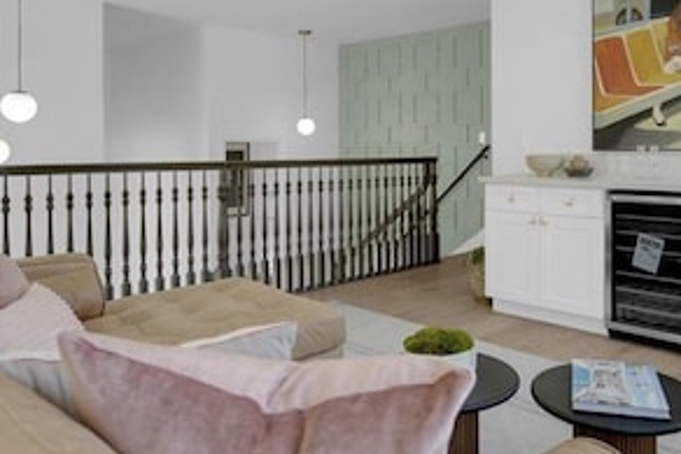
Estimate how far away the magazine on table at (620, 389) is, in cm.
167.5
